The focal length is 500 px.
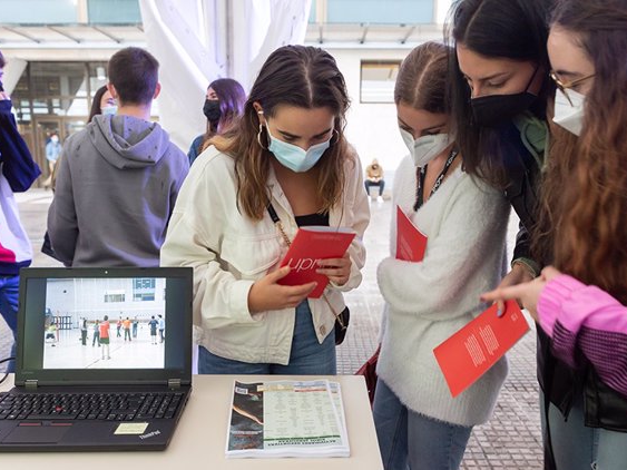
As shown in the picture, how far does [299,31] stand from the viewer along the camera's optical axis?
2076 mm

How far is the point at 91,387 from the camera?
1070 mm

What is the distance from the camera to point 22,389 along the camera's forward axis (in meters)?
1.06

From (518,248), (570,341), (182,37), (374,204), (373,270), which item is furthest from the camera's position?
(374,204)

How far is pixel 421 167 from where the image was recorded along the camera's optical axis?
1.24 meters

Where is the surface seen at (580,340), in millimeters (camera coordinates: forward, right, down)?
(706, 386, 152)

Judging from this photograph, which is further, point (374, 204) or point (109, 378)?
point (374, 204)

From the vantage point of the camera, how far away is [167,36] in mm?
1997

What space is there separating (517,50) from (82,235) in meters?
1.58

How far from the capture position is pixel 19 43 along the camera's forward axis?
1073 cm

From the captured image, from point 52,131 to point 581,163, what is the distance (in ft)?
44.2

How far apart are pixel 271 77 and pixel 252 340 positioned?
2.06ft

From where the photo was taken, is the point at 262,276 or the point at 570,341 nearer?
the point at 570,341

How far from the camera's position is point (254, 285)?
1.13 meters

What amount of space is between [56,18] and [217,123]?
18.4ft

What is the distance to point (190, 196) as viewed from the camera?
1.19 meters

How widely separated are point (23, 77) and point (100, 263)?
12.2m

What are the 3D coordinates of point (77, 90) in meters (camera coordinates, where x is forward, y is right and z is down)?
(12.07, -5.59, -3.42)

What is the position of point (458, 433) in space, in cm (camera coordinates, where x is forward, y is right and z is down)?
(116, 34, 47)

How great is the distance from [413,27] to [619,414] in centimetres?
819

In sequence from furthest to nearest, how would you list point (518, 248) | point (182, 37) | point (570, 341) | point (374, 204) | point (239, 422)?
point (374, 204) > point (182, 37) > point (518, 248) > point (239, 422) > point (570, 341)

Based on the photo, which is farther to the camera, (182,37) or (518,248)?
(182,37)

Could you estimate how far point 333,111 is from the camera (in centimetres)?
119
